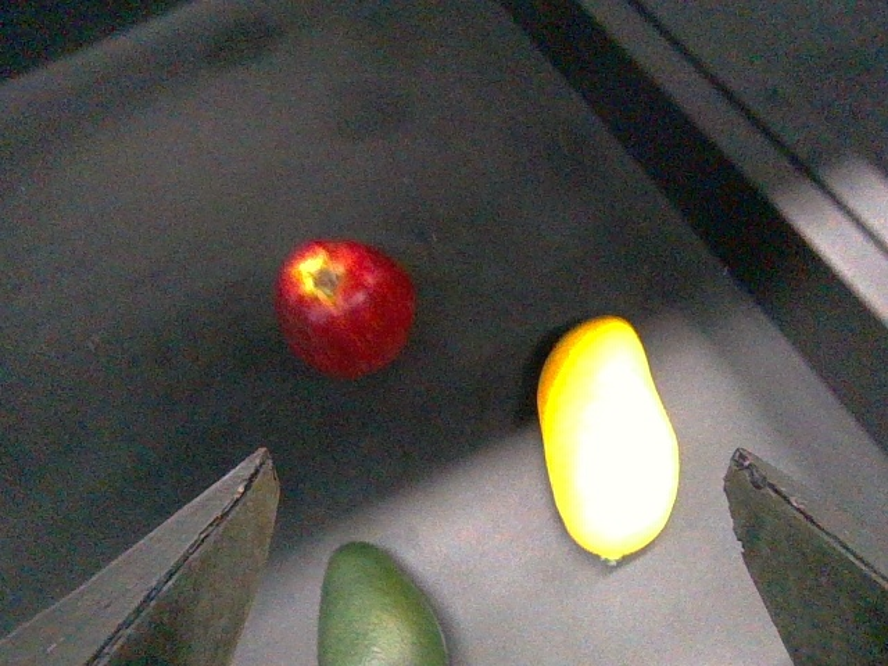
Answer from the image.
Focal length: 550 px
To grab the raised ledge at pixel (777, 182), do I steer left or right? right
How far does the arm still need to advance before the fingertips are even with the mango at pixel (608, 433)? 12.9 centimeters
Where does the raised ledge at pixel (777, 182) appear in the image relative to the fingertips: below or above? above
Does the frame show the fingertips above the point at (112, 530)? yes
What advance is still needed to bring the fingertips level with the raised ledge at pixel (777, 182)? 20.4 centimeters
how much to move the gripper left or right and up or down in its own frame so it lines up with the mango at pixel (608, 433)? 6.9 centimeters to the right; 10.0 centimeters down
